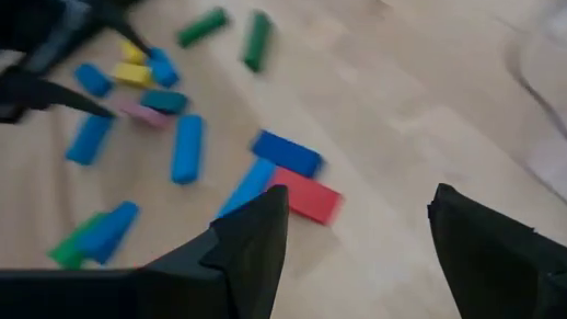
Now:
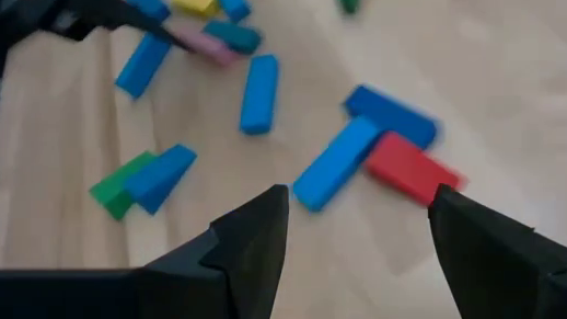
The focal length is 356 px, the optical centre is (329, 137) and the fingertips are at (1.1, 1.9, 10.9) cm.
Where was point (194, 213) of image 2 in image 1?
[139, 257]
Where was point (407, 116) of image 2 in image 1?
[298, 152]
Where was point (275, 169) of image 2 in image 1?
[203, 210]
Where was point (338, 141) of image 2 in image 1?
[248, 179]
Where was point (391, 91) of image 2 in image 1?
[289, 132]
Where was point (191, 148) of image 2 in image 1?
[136, 202]
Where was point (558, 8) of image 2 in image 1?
[409, 50]
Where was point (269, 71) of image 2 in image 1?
[194, 128]
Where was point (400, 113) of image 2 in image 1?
[293, 150]
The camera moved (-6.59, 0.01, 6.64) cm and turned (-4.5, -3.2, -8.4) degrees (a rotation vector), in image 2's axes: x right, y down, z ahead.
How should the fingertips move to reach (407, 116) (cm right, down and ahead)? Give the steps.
In image 1: (298, 152)
Lens distortion: small
With the camera's turn undone = (298, 152) rotated by (4.5, 3.2, 8.4) degrees = (318, 121)
Shift in x = 318 − 407 = -89 px
Pixels from centre = 318 − 329 = -11 px
Depth = (focal length × move right − pixels from centre × move ahead) / shift = (356 × (-6.59) − (-11) × 6.64) / (-89) = (-2346.04 − (-73.04)) / (-89) = -2273 / (-89) = 25.5 cm
Right of the camera = (x − centre x) × depth / focal length = (407 − 329) × 25.5 / 356 = 5.6 cm
Down from the camera = (y − centre y) × depth / focal length = (116 − 137) × 25.5 / 356 = -1.5 cm
From the fingertips = (right, down, depth) − fingertips = (5.6, -1.5, 25.5) − (1.1, 1.9, 10.9) = (4.5, -3.4, 14.6) cm
Is that point where the fingertips would close? no
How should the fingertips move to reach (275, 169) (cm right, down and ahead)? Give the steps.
In image 1: (203, 210)
Lens distortion: small
With the camera's turn undone = (203, 210) rotated by (4.5, 3.2, 8.4) degrees = (219, 163)
Shift in x = 219 − 275 = -56 px
Pixels from centre = 219 − 329 = -110 px
Depth = (focal length × move right − pixels from centre × move ahead) / shift = (356 × (-6.59) − (-110) × 6.64) / (-56) = (-2346.04 − (-730.4)) / (-56) = -1615.64 / (-56) = 28.9 cm
Right of the camera = (x − centre x) × depth / focal length = (275 − 329) × 28.9 / 356 = -4.4 cm
Down from the camera = (y − centre y) × depth / focal length = (169 − 137) × 28.9 / 356 = 2.6 cm
From the fingertips = (right, down, depth) − fingertips = (-4.4, 2.6, 28.9) − (1.1, 1.9, 10.9) = (-5.5, 0.7, 18.0) cm
Is that point where the fingertips would close? no
